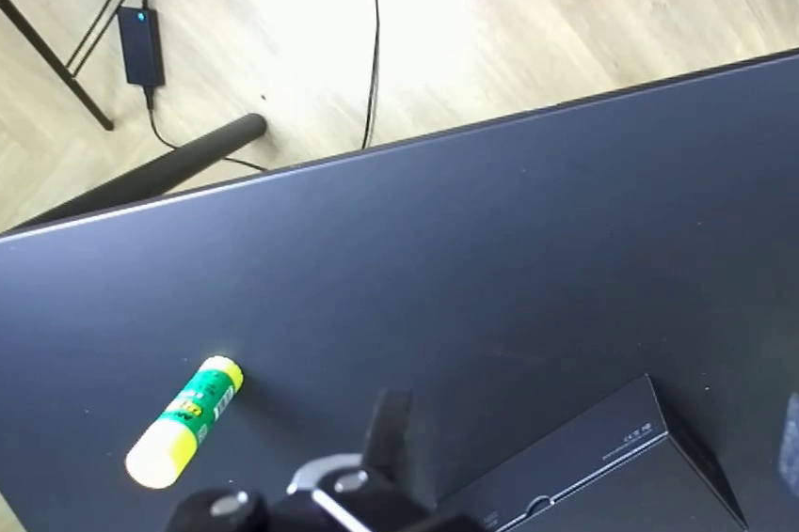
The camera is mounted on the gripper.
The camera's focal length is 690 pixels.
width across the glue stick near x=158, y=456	3 centimeters
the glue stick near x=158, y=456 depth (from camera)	41 centimeters
